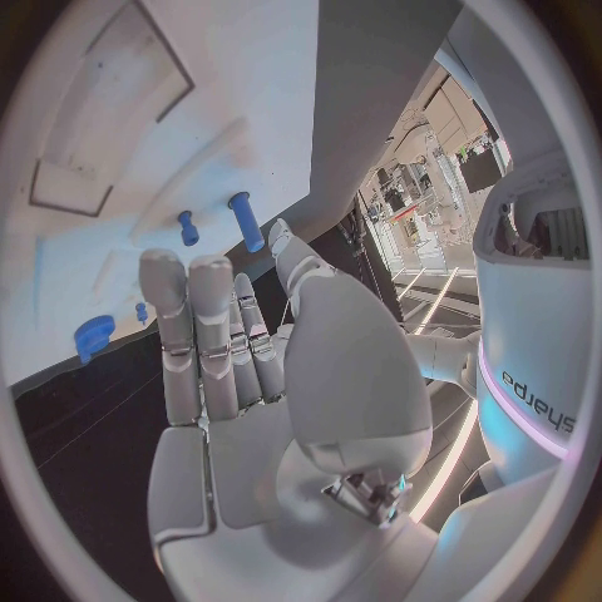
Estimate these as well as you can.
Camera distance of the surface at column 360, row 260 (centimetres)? about 65.8 cm
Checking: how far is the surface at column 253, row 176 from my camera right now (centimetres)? about 13.0 cm
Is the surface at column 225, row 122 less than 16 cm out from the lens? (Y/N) Y
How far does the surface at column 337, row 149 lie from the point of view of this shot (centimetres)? about 16.6 cm
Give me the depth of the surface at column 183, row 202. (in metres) about 0.100 m
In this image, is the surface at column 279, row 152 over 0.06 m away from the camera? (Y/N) Y
